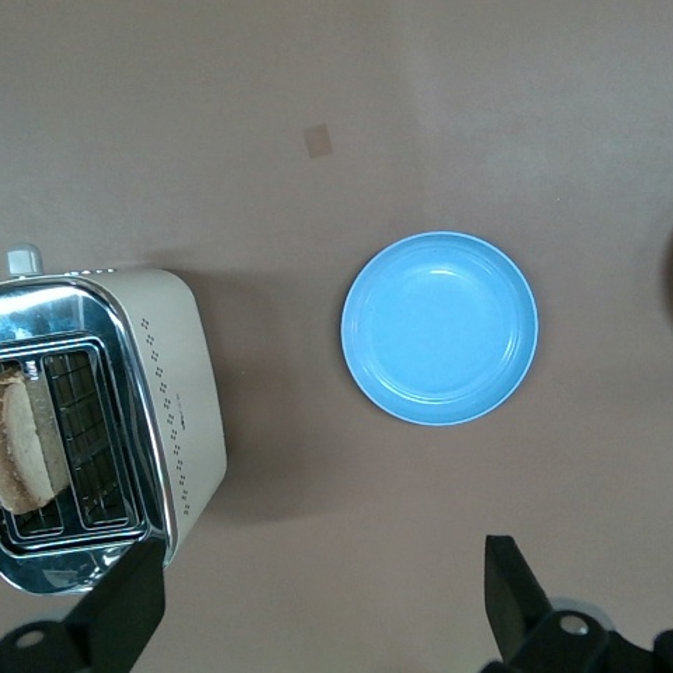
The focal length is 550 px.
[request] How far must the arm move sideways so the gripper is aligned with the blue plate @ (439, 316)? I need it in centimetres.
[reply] The left/right displacement of the blue plate @ (439, 316) relative to the tool tip is 9.0 cm to the right.
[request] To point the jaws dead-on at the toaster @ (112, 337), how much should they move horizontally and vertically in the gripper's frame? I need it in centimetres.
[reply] The alignment correction needed for the toaster @ (112, 337) in the gripper's frame is 17.1 cm to the left and 4.6 cm up.
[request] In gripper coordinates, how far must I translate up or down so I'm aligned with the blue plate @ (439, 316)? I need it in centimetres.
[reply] The TCP, moving up or down in gripper coordinates to center on the blue plate @ (439, 316), needs to go 5.4 cm up.
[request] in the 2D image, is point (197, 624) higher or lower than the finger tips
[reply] In the 2D image, point (197, 624) appears lower than the finger tips.
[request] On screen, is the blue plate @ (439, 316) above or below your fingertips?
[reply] The blue plate @ (439, 316) appears above the fingertips in the image.
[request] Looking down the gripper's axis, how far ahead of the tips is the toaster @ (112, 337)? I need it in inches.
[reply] The forward distance from the fingertips along the gripper's pointing direction to the toaster @ (112, 337) is 9.2 in.
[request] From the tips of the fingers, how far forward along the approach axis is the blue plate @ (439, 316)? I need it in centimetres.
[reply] Along where the gripper points, the separation between its tips and the blue plate @ (439, 316) is 40.6 cm.
